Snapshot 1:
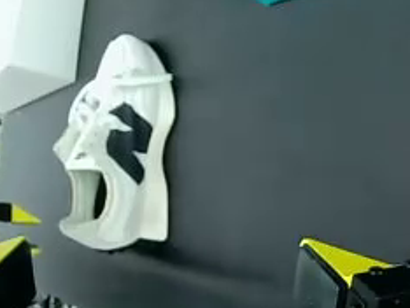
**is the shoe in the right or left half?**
left

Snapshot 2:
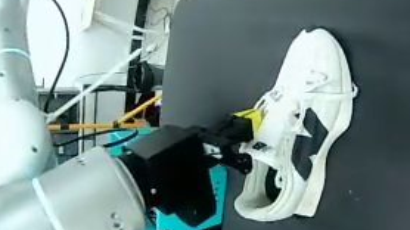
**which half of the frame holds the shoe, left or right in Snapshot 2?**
right

